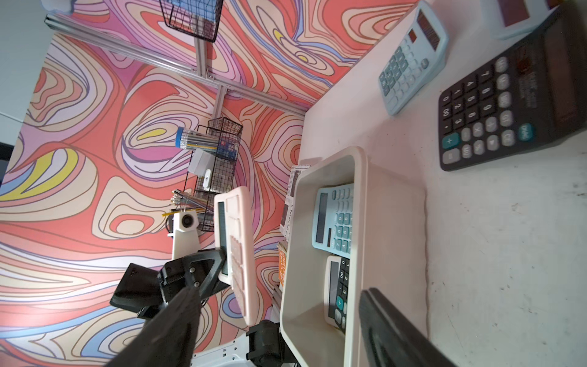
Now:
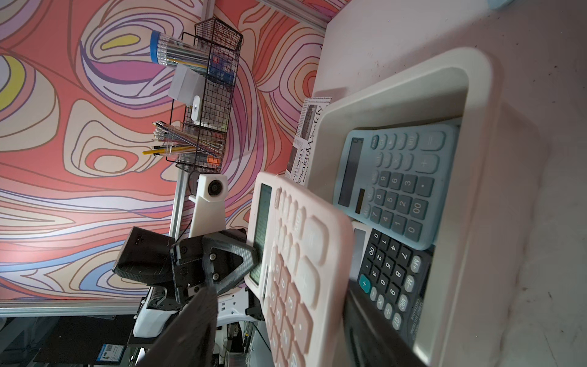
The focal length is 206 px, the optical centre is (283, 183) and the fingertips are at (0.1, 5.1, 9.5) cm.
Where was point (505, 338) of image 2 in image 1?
[429, 321]
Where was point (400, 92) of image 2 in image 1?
[338, 164]
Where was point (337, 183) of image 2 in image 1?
[314, 226]
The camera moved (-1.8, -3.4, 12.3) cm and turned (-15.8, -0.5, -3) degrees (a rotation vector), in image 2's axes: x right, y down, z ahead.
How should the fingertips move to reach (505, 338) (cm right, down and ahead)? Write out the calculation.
Same point in image 1: (429, 321)
Lens distortion: small
Without the rotation = (429, 321) rotated by (15.8, 0.5, 3) degrees = (407, 257)
Disparity in x = 407 - 505 = -98 px
Pixels from centre = 407 - 283 = 124 px
Depth = (focal length · move right - pixels from centre · move ahead) / disparity = (206 · (-1.8) - 124 · 12.3) / (-98) = (-370.8 - 1525.2) / (-98) = -1896 / (-98) = 19.3 cm
Right of the camera ≈ 20.9 cm
Down from the camera ≈ 13.6 cm
Offset = (right, down, depth) - fingertips = (20.9, 13.6, 19.3) - (0.1, 5.1, 9.5) = (20.8, 8.5, 9.8) cm
Between the fingers? no
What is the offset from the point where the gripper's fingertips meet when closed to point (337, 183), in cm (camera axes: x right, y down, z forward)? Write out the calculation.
Same point in image 1: (314, 226)
Lens distortion: small
Without the rotation = (314, 226) rotated by (15.8, 0.5, 3) degrees = (314, 170)
Disparity in x = 314 - 337 = -23 px
Pixels from centre = 314 - 283 = 31 px
Depth = (focal length · move right - pixels from centre · move ahead) / disparity = (206 · (-1.8) - 31 · 12.3) / (-23) = (-370.8 - 381.3) / (-23) = -752.1 / (-23) = 32.7 cm
Right of the camera = (x - centre x) · depth / focal length = (337 - 283) · 32.7 / 206 = 8.6 cm
Down from the camera = (y - centre y) · depth / focal length = (183 - 183) · 32.7 / 206 = 0.0 cm
Offset = (right, down, depth) - fingertips = (8.6, 0.0, 32.7) - (0.1, 5.1, 9.5) = (8.5, -5.1, 23.2) cm
Between the fingers? no
